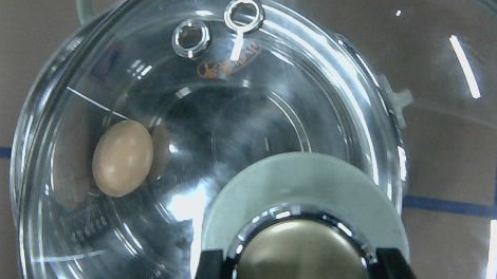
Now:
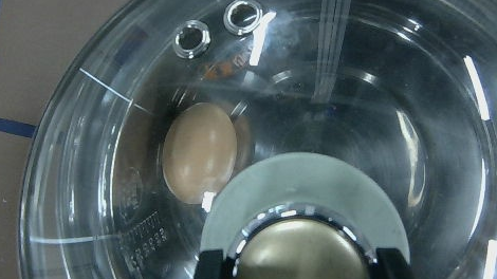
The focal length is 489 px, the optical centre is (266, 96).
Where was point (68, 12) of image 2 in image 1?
[23, 52]
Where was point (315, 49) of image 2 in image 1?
hidden
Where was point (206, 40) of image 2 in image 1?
moved
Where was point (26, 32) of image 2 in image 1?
out of view
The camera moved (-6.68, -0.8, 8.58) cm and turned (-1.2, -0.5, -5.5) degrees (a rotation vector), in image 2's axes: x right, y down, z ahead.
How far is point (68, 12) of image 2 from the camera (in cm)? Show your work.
In image 1: (23, 52)
Lens distortion: small
Corrected for the turn = (23, 52) rotated by (1.2, 0.5, 5.5) degrees = (33, 19)
Disparity in x = 33 - 68 = -35 px
Pixels from centre = 33 - 266 = -233 px
Depth = (focal length * move right - pixels from centre * move ahead) / disparity = (489 * (-6.68) - (-233) * 8.58) / (-35) = (-3266.52 - (-1999.14)) / (-35) = -1267.38 / (-35) = 36.2 cm
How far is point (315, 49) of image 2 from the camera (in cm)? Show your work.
In image 1: hidden, so can't triangulate
Estimated depth ~ 25.5 cm
